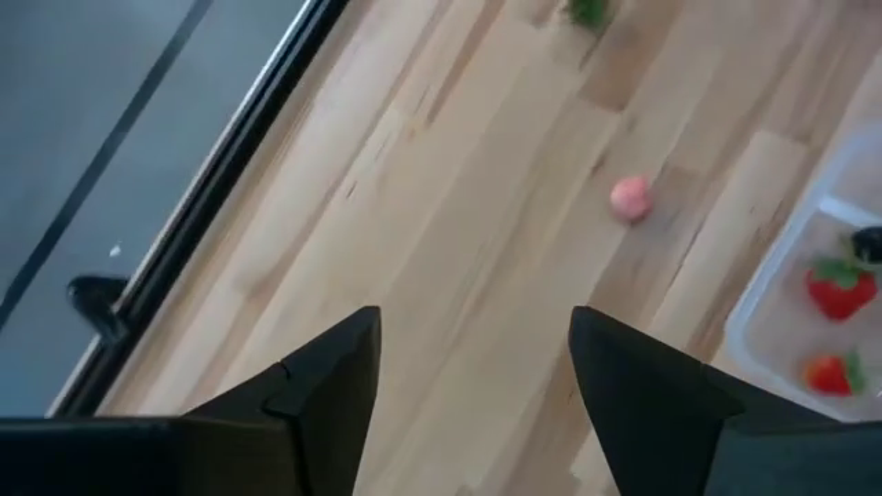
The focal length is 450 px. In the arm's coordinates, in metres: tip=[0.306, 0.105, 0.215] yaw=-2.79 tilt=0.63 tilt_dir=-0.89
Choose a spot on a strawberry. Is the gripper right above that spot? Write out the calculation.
Strawberry: pixel (834, 372)
Where the gripper would land: (532, 351)
Offset right in the picture ~ 0.184 m
Offset up in the picture ~ -0.016 m
Picture right, in the arm's axes = (cos(yaw), sin(yaw)) = (cos(-2.79), sin(-2.79)) = (-0.939, -0.344)
Picture up, in the arm's axes = (-sin(yaw), cos(yaw)) = (0.344, -0.939)
Move = offset right * picture right + offset up * picture up = 0.184 * (-0.939, -0.344) + (-0.016) * (0.344, -0.939) = (-0.178, -0.048) m
New position = tip + move = (0.306, 0.105) + (-0.178, -0.048) = (0.128, 0.057) m
Length of the move = sqrt((-0.178)**2 + (-0.048)**2) = 0.184 m
Lined up (within 0.02 m)? 0.184 >= 0.02, so no
